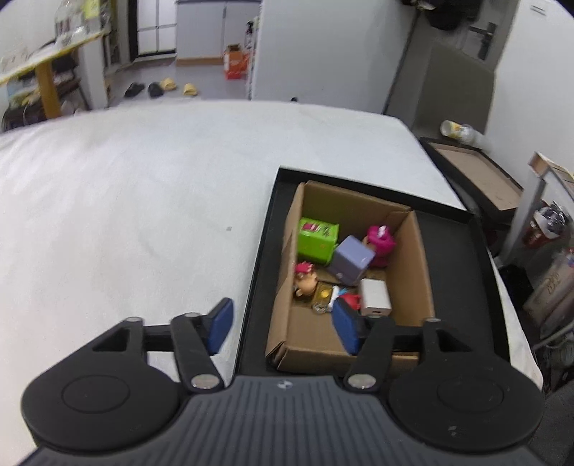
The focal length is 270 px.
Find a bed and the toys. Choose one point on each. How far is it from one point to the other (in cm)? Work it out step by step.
Bed: at (143, 200), depth ≈ 39.6 cm
Toys: at (340, 265), depth ≈ 32.3 cm
Offset across the image ≈ 31.7 cm
Depth offset = 39.6 − 32.3 = 7.3 cm
Straight-line distance = √(offset across the image² + depth offset²) = √(31.7² + 7.3²) = 32.5 cm
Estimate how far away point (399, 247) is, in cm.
33.0
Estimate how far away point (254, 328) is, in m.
0.293
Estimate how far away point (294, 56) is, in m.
1.344
